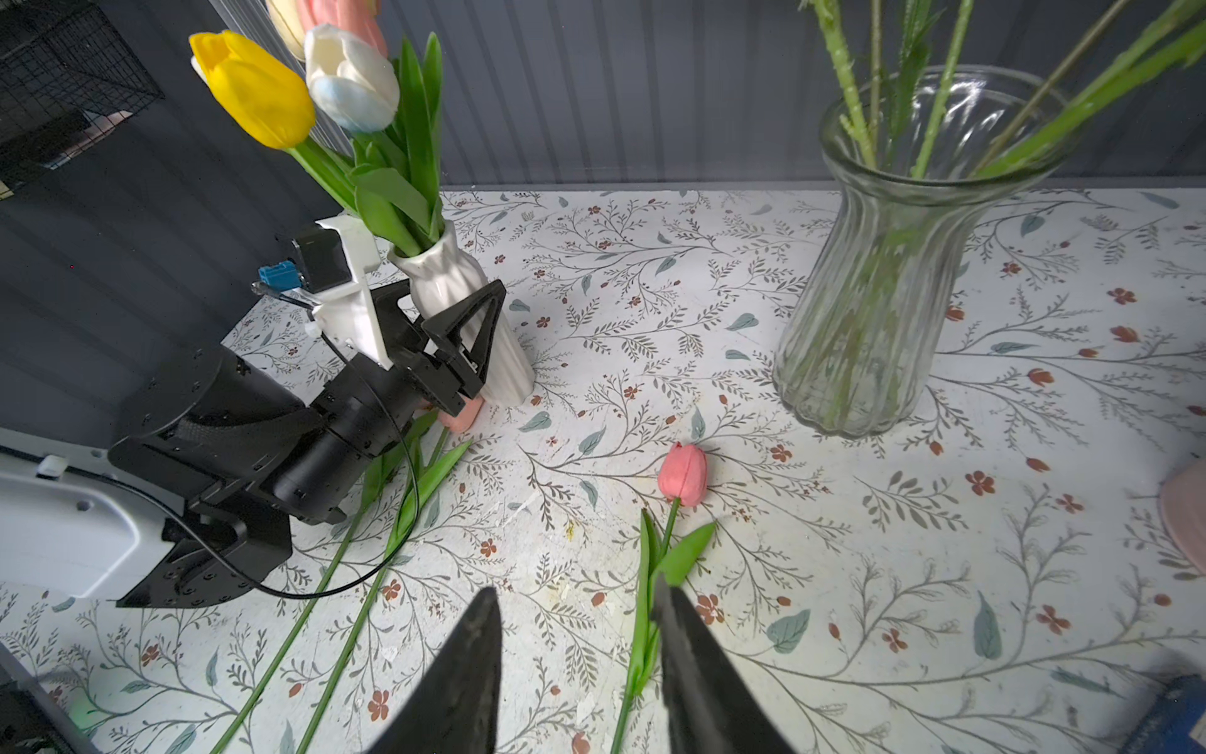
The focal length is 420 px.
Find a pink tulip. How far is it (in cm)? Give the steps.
Location: (684, 467)
Edges: (677, 498), (696, 446)
Size in pixels = √((696 − 677)² + (498 − 446)²) = 55 px
True size ≈ 3.9 cm
Distance = focal length × true size / size in pixels = 420 × 3.9 / 55 = 29.8 cm
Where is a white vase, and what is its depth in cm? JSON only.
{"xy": [446, 273], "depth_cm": 32.2}
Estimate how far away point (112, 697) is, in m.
0.365
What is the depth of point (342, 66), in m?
0.200
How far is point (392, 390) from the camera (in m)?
0.291
